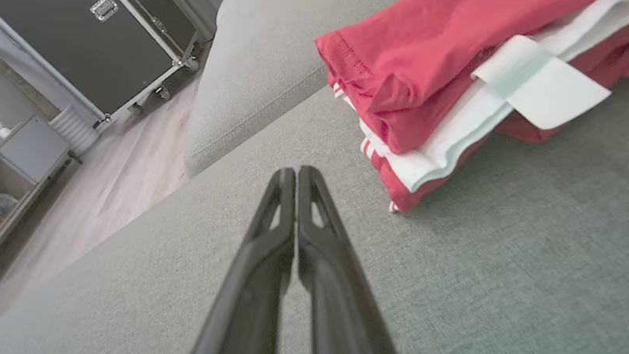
| the tag distance from viewpoint | 15.6 cm |
| the tag grip opening | 2.8 cm |
